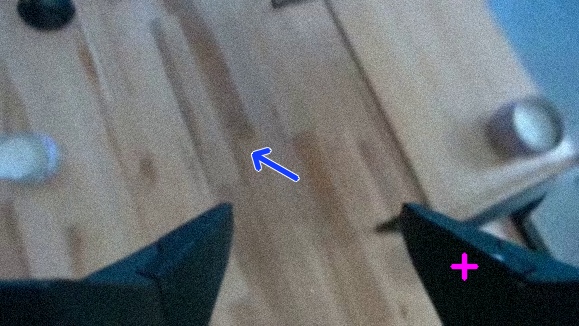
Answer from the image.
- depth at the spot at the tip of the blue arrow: 42.0 cm.
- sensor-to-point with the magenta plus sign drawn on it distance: 7.4 cm.
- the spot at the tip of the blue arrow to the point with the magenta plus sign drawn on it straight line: 36.2 cm.
